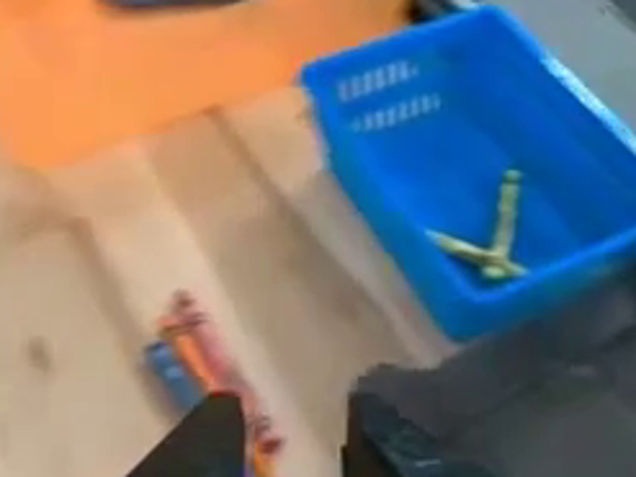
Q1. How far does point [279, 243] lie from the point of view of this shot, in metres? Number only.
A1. 0.41

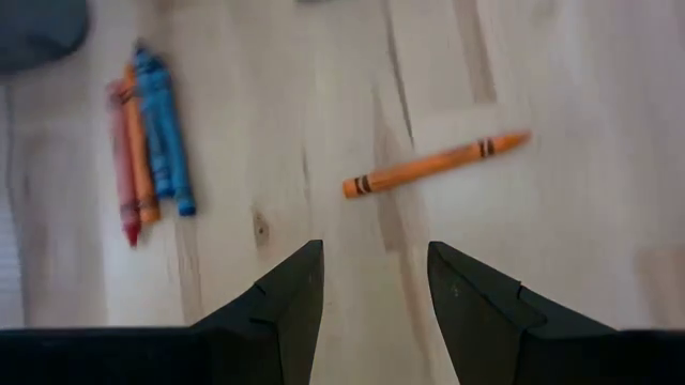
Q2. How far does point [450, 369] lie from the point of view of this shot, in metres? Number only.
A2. 0.16

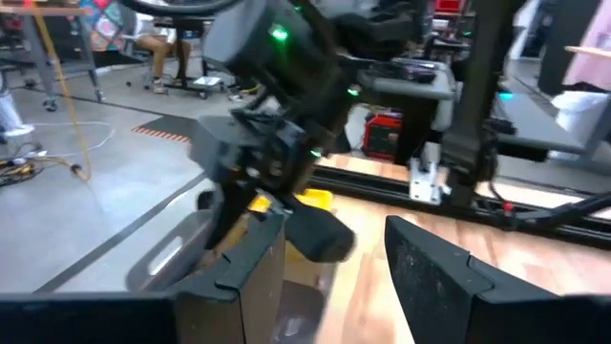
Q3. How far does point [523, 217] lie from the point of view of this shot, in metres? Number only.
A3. 0.52

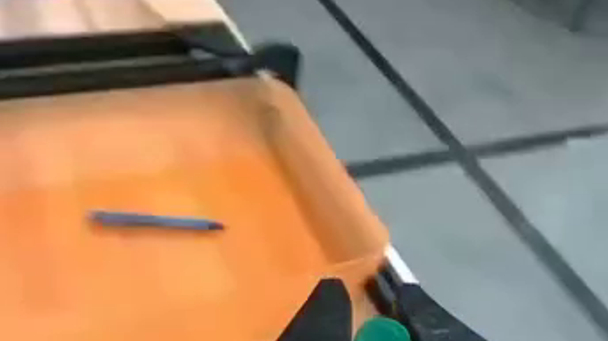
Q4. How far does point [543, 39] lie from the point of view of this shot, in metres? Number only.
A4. 2.77

